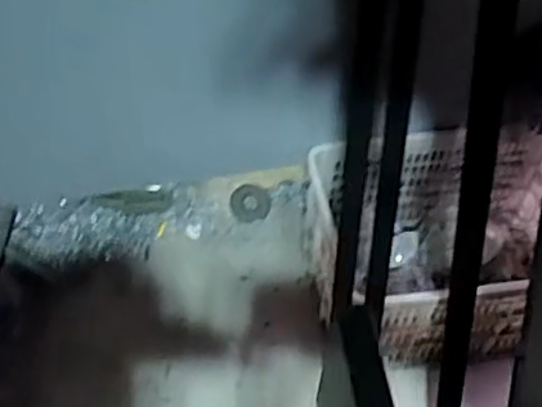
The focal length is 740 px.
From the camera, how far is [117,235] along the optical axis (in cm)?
162.8

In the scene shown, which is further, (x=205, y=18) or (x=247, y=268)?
(x=247, y=268)

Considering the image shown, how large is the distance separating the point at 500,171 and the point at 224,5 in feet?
2.293

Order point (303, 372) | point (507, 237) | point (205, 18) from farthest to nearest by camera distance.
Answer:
point (507, 237)
point (303, 372)
point (205, 18)

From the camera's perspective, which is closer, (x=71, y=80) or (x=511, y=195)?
(x=71, y=80)

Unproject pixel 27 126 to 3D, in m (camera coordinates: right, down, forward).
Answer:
(-0.467, -0.147, 1.399)

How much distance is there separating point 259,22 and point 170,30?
0.156m

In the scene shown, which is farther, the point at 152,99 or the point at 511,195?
the point at 511,195

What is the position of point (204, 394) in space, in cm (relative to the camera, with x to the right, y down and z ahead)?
(-12.7, 36.2, 139.2)

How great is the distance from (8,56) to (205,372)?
688 millimetres

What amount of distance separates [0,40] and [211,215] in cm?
60.3

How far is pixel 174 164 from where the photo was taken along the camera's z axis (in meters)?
1.482

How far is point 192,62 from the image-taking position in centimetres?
130.7

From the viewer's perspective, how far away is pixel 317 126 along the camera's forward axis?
56.82 inches

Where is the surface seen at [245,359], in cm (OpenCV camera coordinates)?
(-5.0, 30.5, 143.2)

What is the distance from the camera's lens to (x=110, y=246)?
64.05 inches

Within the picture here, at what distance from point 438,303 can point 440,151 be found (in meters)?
0.376

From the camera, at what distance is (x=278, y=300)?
158.1 centimetres

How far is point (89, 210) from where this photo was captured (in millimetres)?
1590

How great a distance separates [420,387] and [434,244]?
299 mm

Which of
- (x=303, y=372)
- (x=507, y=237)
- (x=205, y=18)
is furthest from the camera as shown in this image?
(x=507, y=237)

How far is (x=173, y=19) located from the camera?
1.238 meters

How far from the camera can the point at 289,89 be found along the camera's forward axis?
135.8 cm
